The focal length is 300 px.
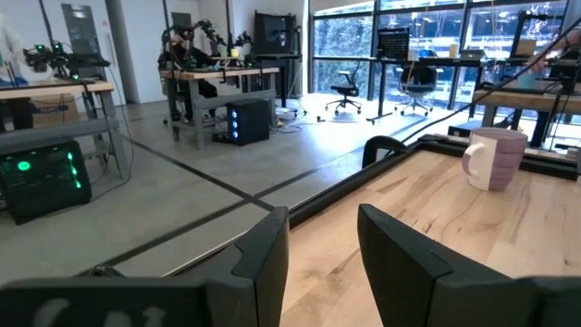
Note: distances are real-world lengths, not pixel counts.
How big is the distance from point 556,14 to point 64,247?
14.363ft

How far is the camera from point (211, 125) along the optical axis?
3.625 meters

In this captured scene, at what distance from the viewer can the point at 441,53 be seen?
11.997 feet

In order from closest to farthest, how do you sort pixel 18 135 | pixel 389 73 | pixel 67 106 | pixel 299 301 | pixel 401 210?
pixel 299 301 → pixel 401 210 → pixel 18 135 → pixel 67 106 → pixel 389 73

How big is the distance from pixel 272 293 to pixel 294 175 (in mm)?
2510

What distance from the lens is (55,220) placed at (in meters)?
2.056

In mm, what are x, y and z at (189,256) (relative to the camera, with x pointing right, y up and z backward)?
(-555, -508, -1643)

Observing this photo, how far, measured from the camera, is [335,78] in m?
5.285

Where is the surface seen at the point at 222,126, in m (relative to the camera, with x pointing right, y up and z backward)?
(-0.813, 0.443, -3.613)

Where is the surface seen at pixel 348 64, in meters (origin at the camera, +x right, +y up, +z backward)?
(0.979, 1.673, -5.062)

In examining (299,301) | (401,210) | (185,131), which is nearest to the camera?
(299,301)

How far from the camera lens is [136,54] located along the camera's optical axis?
16.187 ft

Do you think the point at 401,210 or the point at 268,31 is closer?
the point at 401,210

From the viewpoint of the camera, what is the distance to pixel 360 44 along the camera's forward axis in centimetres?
484.3

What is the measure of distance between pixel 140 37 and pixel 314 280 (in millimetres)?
5665

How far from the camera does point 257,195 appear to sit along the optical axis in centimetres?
225.6

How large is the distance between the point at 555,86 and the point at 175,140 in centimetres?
350.3

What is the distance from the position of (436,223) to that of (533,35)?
3.419m

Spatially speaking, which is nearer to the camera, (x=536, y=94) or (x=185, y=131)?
(x=536, y=94)

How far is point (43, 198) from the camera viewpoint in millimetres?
2148

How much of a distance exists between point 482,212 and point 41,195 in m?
2.668

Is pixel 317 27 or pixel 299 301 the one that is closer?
pixel 299 301

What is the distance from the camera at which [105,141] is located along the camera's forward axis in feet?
9.480
